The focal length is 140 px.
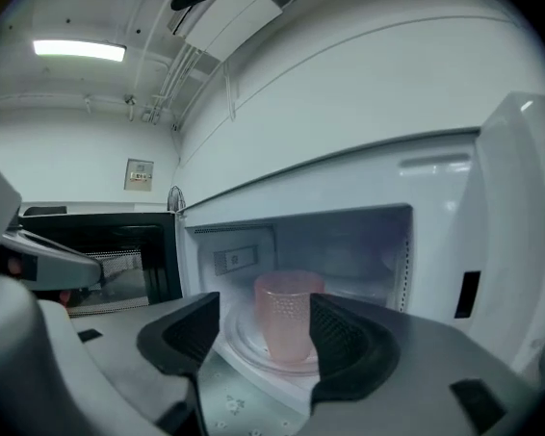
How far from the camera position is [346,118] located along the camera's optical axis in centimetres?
64.0

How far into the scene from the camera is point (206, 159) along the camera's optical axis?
1583mm

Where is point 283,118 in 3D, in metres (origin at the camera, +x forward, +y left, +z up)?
(0.888, -0.083, 0.679)

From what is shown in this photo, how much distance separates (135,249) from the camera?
17.7 cm

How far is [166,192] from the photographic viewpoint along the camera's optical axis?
86.19 inches

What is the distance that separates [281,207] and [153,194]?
2.822 meters

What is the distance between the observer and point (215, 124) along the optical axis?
1.488 meters

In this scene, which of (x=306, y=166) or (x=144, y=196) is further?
(x=144, y=196)

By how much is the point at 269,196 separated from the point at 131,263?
0.255 m

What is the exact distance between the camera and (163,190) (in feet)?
7.054

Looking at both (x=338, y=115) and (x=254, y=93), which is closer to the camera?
(x=338, y=115)

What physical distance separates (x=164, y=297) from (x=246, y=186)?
239mm

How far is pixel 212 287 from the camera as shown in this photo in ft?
0.883

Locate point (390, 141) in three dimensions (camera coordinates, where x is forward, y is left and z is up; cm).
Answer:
(5.6, -5.7, 3.7)

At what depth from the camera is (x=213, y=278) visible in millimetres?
279

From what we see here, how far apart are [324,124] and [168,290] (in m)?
0.953

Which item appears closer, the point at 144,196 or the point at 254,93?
the point at 254,93
